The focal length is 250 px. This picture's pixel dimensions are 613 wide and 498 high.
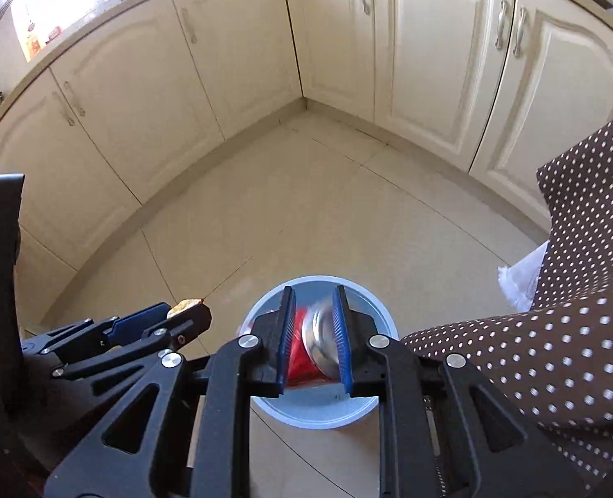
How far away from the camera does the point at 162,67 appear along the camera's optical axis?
54.7 cm

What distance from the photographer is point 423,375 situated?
0.07 meters

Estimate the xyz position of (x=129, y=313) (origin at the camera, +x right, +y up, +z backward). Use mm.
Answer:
(-607, -233, -697)

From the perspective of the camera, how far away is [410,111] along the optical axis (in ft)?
2.26

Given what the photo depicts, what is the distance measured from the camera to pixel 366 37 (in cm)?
57.2

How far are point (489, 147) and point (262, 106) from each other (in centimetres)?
87.2

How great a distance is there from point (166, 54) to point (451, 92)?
0.87 metres

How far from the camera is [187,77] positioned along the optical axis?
632mm

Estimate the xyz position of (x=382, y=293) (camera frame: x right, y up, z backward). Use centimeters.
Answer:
(19.3, -11.7, -62.7)

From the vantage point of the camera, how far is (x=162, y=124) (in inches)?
27.12

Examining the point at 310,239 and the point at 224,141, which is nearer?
the point at 310,239

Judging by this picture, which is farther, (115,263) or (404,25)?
(115,263)

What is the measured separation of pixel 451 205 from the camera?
71.6 cm

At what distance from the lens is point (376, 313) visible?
38.6 centimetres

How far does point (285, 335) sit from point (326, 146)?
3.115 ft

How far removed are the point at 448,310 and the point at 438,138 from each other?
0.53 metres

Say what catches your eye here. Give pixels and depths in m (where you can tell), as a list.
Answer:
- peel [184, 306]
- can [312, 342]: 0.116 m

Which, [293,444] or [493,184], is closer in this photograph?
[293,444]
